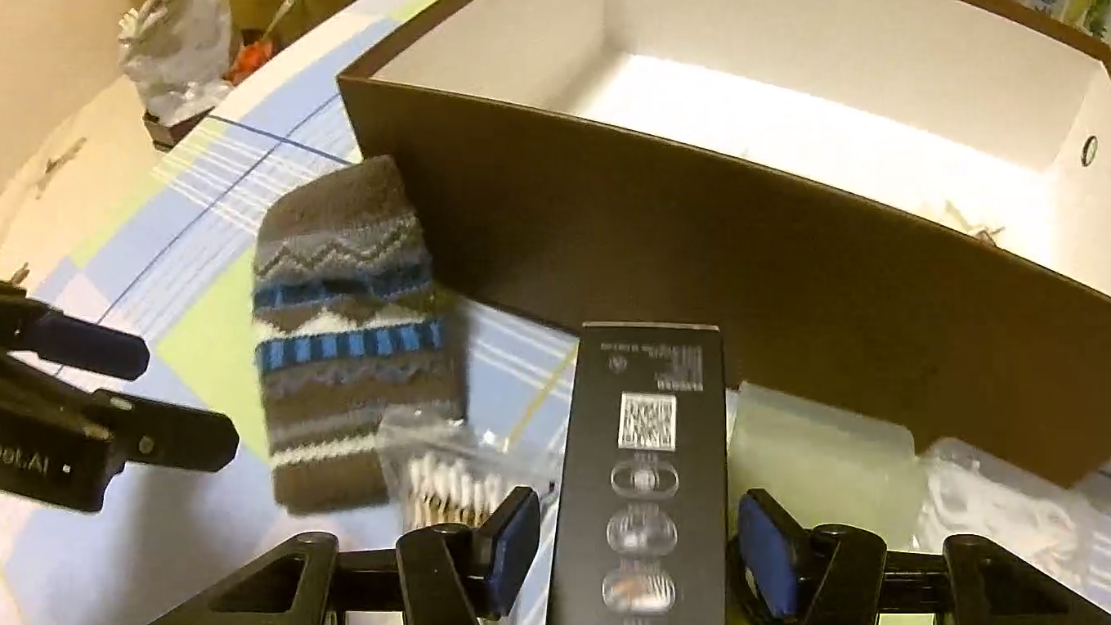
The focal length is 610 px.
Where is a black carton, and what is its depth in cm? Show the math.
Pixel: (641, 501)
Endpoints: (560, 495), (726, 498)
Size in pixels = sqrt((726 - 560)^2 + (498 - 495)^2) = 166 px
Physical size: about 3.5 cm
Depth = focal length * physical size / size in pixels = 610 * 3.5 / 166 = 12.9 cm
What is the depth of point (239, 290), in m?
0.293
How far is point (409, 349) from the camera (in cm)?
24.1
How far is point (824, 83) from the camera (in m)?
0.369
